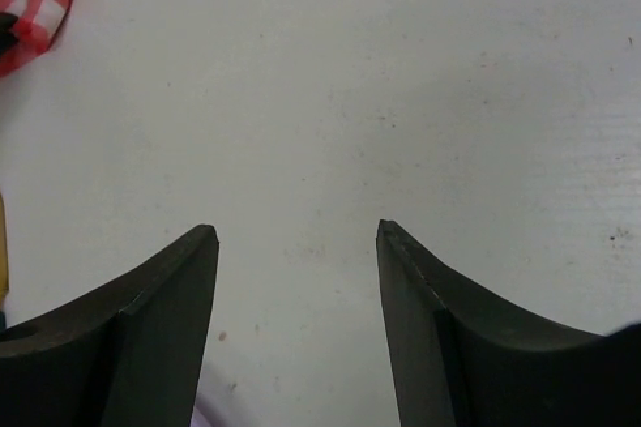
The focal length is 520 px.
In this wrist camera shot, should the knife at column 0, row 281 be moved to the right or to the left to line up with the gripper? right
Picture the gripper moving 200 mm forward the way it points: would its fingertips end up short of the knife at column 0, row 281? no
